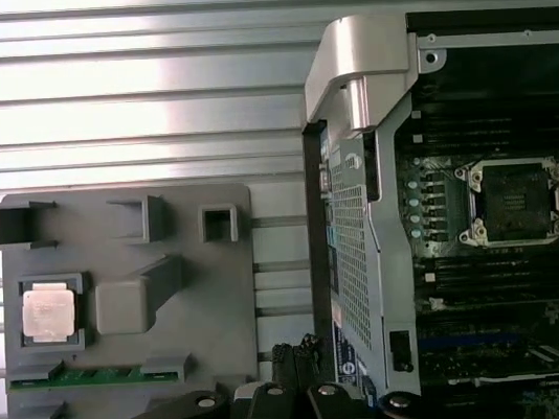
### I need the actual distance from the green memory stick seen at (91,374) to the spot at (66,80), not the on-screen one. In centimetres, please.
25.8 cm.

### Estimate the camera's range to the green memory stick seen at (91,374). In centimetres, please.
34.3 cm.

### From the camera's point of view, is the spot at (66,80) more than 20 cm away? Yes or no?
Yes.

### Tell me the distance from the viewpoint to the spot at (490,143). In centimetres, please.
36.0 cm.

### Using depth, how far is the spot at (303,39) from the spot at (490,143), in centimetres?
18.9 cm.

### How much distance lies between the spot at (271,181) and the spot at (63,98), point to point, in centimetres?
20.2 cm.

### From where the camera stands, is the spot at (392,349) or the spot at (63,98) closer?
The spot at (392,349).

